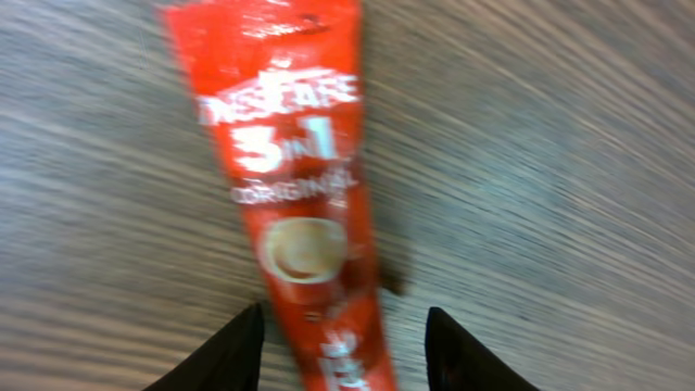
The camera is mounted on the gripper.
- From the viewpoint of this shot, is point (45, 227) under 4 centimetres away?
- No
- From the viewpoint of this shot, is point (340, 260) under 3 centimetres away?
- No
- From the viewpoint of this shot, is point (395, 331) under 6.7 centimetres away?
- No
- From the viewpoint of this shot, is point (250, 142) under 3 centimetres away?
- No
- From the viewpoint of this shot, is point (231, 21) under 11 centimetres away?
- Yes
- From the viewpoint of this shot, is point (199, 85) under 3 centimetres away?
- No
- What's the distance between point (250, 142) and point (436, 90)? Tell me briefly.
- Roughly 4.4 centimetres in a straight line.
